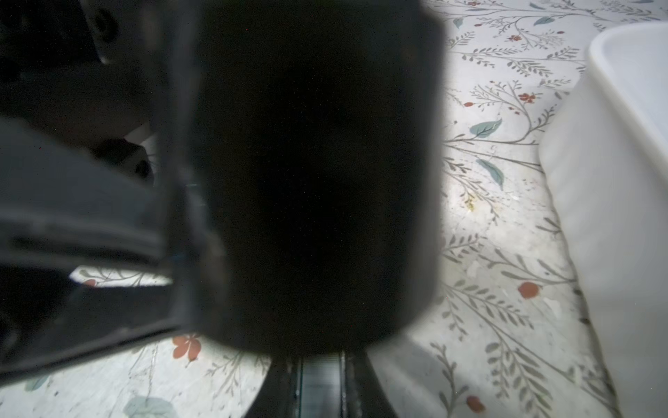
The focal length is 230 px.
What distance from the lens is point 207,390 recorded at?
10.8cm

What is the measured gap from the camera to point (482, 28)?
0.29 meters

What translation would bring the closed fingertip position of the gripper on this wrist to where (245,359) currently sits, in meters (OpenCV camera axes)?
(-0.036, 0.020, 0.019)

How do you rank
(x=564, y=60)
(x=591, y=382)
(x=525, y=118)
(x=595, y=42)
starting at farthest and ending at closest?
(x=564, y=60) → (x=525, y=118) → (x=595, y=42) → (x=591, y=382)

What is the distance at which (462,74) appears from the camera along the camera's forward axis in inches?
9.22

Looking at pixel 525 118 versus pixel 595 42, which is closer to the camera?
pixel 595 42

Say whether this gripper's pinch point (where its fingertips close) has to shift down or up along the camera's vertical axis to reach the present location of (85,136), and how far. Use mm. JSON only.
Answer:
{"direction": "up", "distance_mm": 72}

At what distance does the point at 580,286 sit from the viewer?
113 millimetres

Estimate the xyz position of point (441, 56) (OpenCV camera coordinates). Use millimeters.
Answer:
(131, -150, 256)

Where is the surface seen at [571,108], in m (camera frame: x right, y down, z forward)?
(0.140, -0.050, 0.131)

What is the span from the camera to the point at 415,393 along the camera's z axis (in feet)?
0.33

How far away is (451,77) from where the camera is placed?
0.23 meters

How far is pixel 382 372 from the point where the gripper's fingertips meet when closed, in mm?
38

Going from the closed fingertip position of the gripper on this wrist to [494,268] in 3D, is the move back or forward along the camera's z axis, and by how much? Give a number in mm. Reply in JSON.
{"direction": "forward", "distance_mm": 33}

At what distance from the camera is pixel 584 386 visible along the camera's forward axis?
0.10 meters

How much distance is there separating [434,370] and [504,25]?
368 mm

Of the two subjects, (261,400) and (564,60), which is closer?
(261,400)

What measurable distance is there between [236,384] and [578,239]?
17.8 centimetres

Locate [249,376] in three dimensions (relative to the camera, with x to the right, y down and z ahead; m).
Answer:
(-0.033, 0.075, 0.109)

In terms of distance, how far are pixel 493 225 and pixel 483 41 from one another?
0.24 metres

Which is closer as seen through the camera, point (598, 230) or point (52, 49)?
point (52, 49)

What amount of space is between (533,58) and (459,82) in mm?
89

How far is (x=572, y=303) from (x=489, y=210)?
56 mm

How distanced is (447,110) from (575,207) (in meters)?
0.12

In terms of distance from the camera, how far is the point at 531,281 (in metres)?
0.12

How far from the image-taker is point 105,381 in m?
0.11

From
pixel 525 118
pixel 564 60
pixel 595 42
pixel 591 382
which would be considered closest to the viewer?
pixel 591 382
